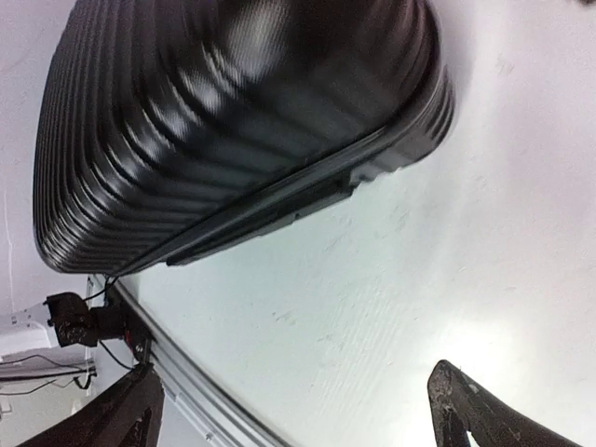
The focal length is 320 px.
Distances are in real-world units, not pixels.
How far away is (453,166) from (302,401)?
0.273 m

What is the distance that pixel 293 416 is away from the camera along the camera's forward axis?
1.014 ft

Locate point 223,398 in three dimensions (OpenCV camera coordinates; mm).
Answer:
(-87, 225, 368)

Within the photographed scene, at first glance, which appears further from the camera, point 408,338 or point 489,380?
point 408,338

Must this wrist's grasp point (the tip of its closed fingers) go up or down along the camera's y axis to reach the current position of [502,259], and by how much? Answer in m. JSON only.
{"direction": "up", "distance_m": 0.025}

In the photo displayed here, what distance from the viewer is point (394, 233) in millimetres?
263

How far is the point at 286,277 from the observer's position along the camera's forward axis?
328mm

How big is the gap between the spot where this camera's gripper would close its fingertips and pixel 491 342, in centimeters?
19.3

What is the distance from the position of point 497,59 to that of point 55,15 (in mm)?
676

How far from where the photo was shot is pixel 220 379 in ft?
1.257

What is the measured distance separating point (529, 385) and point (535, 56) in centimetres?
26.6

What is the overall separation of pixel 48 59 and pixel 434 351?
716 millimetres

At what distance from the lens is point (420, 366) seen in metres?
0.237

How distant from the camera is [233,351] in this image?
370 millimetres

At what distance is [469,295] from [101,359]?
30.70 inches

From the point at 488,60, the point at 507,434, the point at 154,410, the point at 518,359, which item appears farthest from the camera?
the point at 488,60

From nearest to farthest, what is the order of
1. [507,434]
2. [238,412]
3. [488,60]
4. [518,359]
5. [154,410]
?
[507,434], [154,410], [518,359], [488,60], [238,412]

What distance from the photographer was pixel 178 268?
1.479ft

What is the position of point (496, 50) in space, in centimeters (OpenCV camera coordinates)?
(17.7, -15.0, 20.9)

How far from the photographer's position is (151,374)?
0.090 m

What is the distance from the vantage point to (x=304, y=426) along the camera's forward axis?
0.299 m

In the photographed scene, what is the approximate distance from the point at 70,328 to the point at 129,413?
18.77 inches

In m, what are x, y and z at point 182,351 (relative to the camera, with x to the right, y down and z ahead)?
(-0.163, 0.190, 0.435)

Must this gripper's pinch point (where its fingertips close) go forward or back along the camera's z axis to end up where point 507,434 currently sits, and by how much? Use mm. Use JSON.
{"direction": "back", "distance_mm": 44}

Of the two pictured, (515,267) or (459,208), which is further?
(459,208)

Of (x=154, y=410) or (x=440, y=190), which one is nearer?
(x=154, y=410)

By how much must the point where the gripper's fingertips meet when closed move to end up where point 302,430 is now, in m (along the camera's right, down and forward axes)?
(0.011, 0.174, 0.206)
